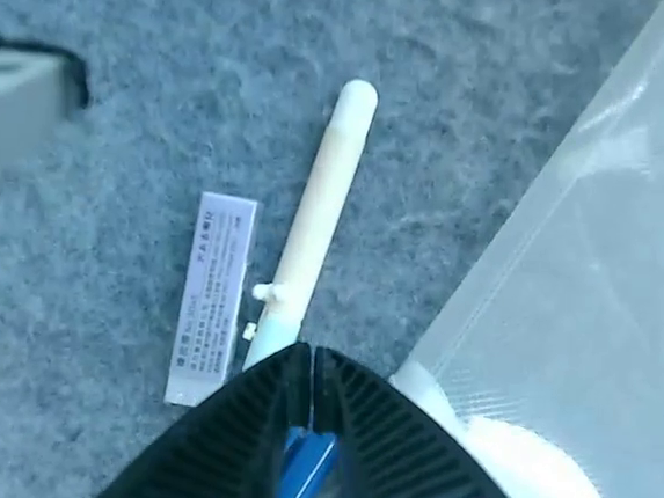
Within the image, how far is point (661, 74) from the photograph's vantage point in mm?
154

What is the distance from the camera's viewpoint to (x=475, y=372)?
0.156 m

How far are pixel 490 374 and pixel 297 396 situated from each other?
0.068 metres

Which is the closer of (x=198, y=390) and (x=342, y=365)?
(x=342, y=365)

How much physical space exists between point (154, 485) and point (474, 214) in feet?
0.371

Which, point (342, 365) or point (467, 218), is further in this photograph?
point (467, 218)

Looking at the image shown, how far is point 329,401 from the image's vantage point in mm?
117

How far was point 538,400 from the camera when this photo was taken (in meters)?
0.155

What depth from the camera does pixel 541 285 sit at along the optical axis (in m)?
0.155

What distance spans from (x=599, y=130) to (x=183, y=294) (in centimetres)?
13.4

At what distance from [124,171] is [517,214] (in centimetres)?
11.9

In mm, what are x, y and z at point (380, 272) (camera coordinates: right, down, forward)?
(15, 7, 158)

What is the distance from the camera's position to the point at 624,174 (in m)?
0.154

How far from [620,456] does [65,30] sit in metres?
0.211

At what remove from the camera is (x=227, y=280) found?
0.144m

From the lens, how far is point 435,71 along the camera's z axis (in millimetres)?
158

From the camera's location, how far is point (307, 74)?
0.159 metres

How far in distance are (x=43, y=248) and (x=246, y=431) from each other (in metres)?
0.102

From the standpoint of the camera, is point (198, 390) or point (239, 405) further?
point (198, 390)

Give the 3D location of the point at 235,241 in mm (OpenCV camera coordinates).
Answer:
(-26, -2, 144)

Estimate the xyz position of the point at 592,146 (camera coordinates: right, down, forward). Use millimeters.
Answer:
(78, -31, 155)
